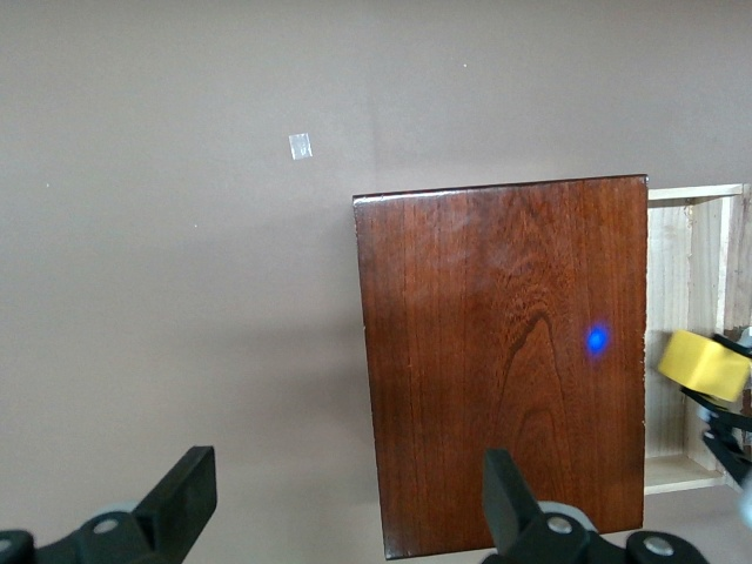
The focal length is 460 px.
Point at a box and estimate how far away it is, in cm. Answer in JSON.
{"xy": [505, 354], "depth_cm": 40.7}
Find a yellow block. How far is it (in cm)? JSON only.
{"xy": [704, 366], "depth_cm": 46.0}
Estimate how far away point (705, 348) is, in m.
0.46
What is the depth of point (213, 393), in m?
0.61
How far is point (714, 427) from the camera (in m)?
0.49
